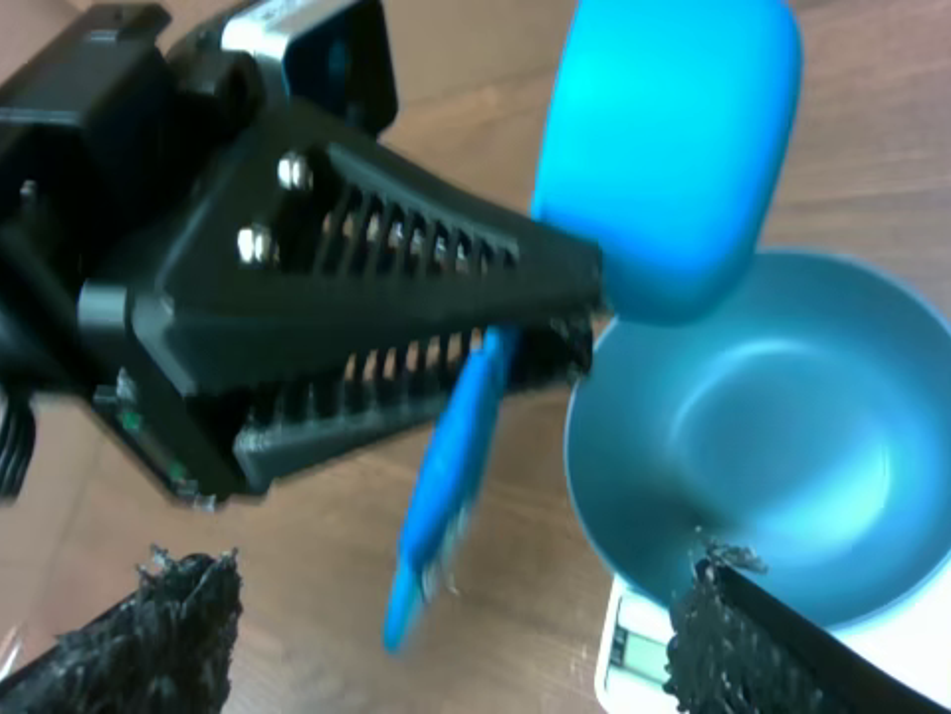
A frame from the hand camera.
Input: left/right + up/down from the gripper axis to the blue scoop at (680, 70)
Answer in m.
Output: 0.040 right and 0.070 up
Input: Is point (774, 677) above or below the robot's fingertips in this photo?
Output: below
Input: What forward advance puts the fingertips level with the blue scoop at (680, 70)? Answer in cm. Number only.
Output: 6.0
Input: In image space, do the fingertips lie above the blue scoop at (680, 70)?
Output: no
